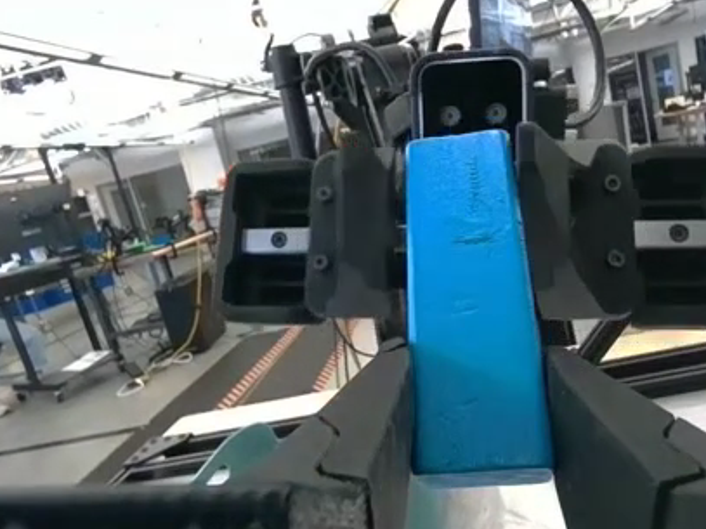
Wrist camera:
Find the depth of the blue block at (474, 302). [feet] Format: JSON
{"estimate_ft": 0.4}
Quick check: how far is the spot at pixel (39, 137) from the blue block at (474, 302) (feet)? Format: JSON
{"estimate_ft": 19.6}
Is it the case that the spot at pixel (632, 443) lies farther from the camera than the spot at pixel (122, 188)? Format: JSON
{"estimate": false}
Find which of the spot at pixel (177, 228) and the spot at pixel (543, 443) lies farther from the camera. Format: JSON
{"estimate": "spot at pixel (177, 228)"}
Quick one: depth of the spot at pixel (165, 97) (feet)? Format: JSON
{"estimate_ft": 17.6}
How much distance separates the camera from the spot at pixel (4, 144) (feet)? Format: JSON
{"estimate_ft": 17.3}
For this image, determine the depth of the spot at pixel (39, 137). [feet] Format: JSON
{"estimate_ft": 17.4}
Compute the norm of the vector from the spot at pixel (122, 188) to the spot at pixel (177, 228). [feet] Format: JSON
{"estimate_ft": 1.9}
